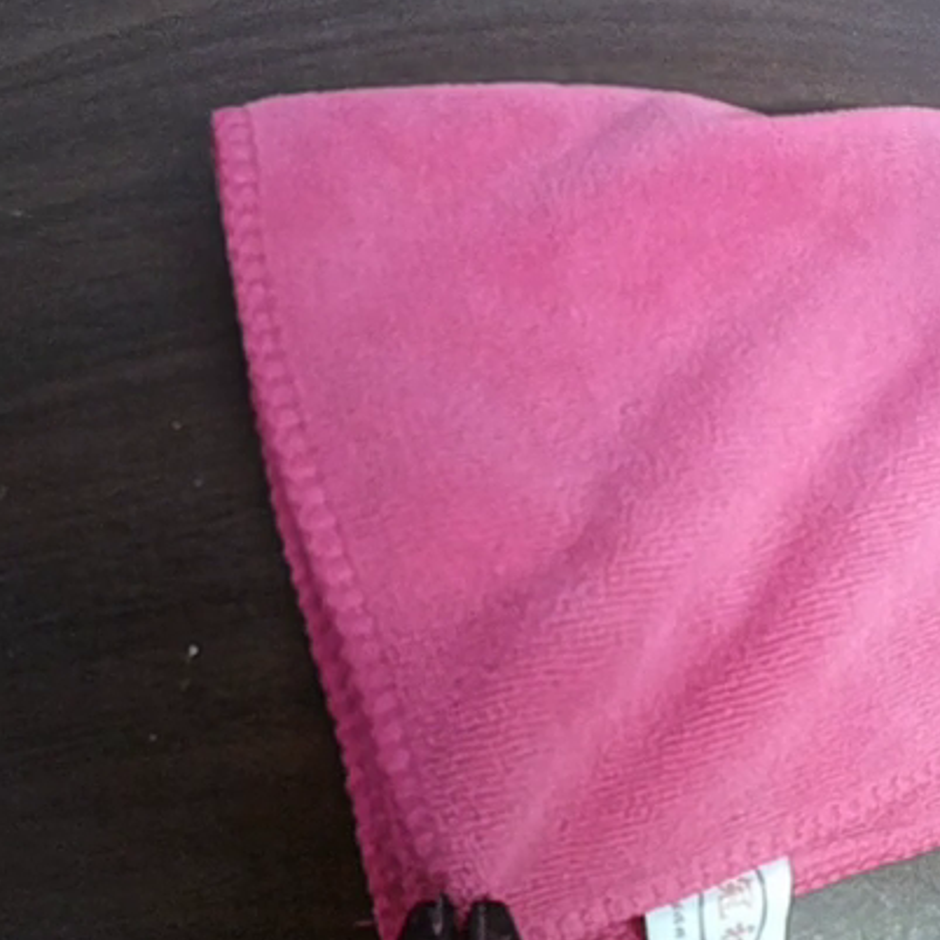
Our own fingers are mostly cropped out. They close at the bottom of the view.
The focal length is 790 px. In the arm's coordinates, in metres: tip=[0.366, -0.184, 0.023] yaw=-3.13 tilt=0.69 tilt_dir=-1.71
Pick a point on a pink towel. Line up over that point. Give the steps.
Pink towel: at (723, 447)
Spot straight below the gripper: (446, 914)
Gap right in the picture ≈ 0.042 m
Gap up in the picture ≈ 0.071 m
Picture right, in the arm's axes = (cos(yaw), sin(yaw)) = (cos(-3.13), sin(-3.13)) = (-1.000, -0.012)
Picture up, in the arm's axes = (-sin(yaw), cos(yaw)) = (0.012, -1.000)
Move = gap right · picture right + gap up · picture up = 0.042 · (-1.000, -0.012) + 0.071 · (0.012, -1.000) = (-0.041, -0.072) m
Goal = tip + move = (0.366, -0.184) + (-0.041, -0.072) = (0.325, -0.256) m
Length of the move = √((-0.041)² + (-0.072)²) = 0.083 m
Lined up before moving (within 0.02 m)? 0.083 ≥ 0.02, so no
